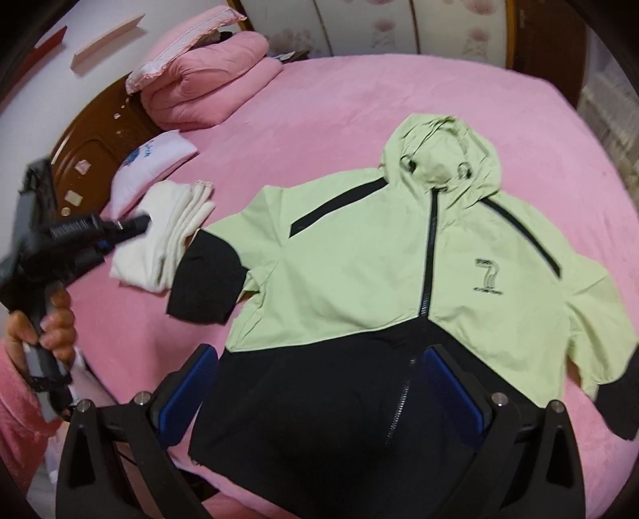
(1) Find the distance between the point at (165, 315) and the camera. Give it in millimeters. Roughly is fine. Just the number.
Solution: 419
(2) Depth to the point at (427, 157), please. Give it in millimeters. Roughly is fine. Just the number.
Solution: 393
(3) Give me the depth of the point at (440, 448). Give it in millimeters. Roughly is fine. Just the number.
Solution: 216
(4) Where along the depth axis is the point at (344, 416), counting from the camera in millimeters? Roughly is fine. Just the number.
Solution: 270
